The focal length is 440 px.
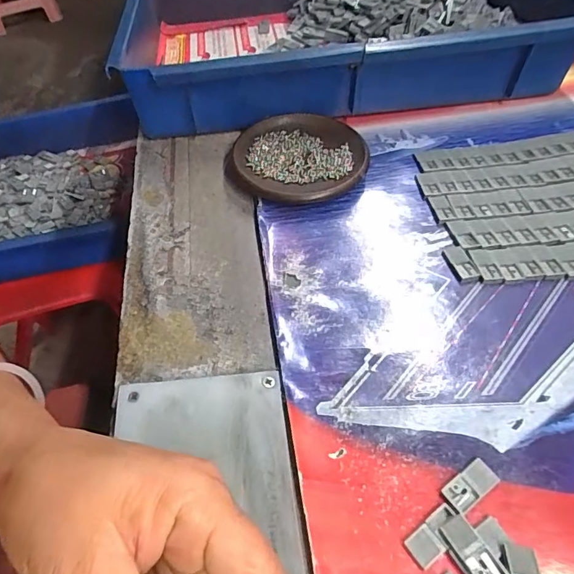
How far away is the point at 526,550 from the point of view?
0.707ft

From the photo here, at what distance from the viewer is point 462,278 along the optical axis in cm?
31.0

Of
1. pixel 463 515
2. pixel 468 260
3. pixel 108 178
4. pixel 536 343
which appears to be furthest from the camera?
pixel 108 178

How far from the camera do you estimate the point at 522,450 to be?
0.247 meters

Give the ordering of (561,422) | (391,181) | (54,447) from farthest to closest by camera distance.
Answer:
(391,181) > (561,422) > (54,447)

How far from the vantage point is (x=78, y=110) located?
25.70 inches

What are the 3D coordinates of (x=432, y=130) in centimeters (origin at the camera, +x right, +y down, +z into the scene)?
(13.3, -14.5, 41.2)

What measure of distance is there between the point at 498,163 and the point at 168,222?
27.5cm

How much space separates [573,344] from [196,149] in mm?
330

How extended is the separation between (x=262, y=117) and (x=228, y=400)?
268 mm

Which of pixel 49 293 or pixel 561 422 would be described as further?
pixel 49 293

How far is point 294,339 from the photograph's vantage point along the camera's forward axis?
28.1cm

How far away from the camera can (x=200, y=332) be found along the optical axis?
29.0 centimetres

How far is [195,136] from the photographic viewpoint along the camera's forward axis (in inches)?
16.36

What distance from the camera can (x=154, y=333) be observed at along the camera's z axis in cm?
29.0

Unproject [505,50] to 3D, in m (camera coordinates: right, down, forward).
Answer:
(0.182, -0.199, 0.375)

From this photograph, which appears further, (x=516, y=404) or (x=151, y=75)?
(x=151, y=75)

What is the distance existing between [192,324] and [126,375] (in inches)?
2.04

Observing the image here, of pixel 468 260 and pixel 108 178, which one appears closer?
pixel 468 260

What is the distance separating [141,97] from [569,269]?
35.6 cm

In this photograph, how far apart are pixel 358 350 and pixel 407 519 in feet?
0.294

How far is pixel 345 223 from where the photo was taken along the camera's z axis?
345mm

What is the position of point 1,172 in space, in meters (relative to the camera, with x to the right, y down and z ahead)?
(-0.431, -0.173, 0.623)
